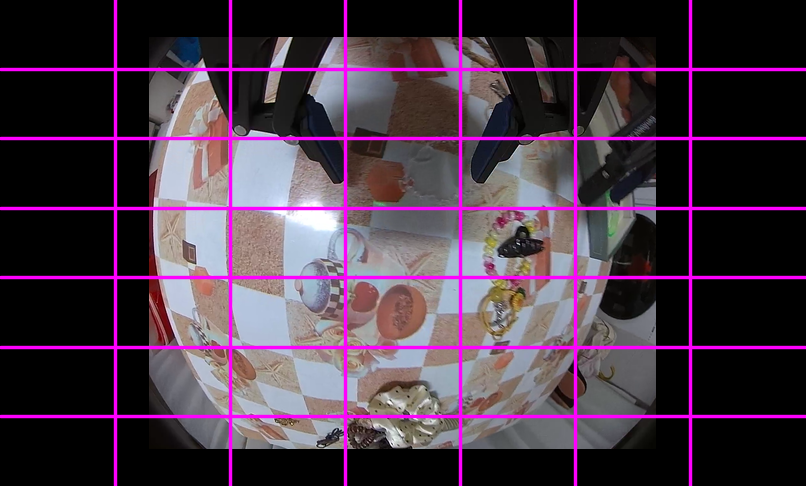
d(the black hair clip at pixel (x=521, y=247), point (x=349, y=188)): 15.1 centimetres.
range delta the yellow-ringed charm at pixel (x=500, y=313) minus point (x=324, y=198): 4.9 centimetres.
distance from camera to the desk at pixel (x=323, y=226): 13.5 centimetres.
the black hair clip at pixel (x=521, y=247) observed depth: 15.4 centimetres.
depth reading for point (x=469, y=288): 16.7 centimetres.
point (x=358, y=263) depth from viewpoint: 14.5 centimetres.
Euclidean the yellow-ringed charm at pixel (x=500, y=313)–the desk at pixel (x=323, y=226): 18.6 centimetres.
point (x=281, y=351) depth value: 14.4 centimetres.
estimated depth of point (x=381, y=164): 13.5 centimetres.
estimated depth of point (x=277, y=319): 13.9 centimetres.
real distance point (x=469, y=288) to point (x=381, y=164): 12.6 centimetres.
